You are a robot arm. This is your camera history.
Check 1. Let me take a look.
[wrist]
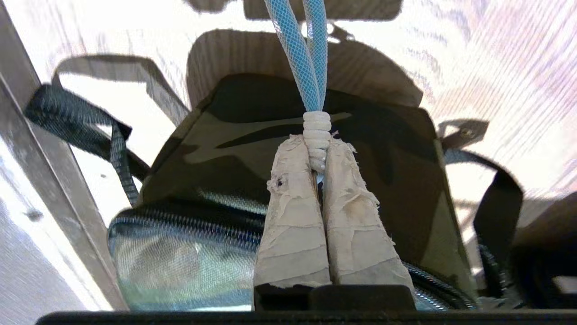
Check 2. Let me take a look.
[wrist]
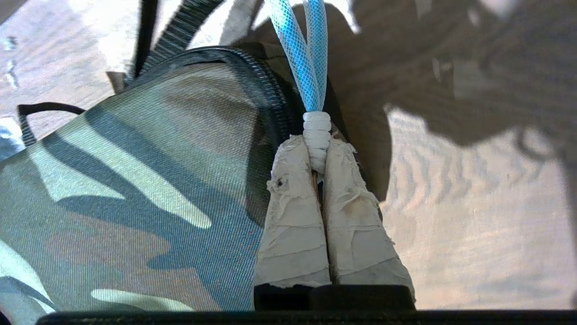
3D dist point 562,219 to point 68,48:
22 inches
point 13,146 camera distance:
16 inches
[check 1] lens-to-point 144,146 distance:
12 inches
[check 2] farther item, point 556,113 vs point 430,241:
Point 430,241
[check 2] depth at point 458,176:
12 inches
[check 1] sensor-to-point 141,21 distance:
9 inches
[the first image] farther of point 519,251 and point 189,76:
Point 519,251
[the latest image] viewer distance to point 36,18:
12 inches
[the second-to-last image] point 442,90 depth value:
10 inches
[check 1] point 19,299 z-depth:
11 inches
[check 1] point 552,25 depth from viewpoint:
9 inches
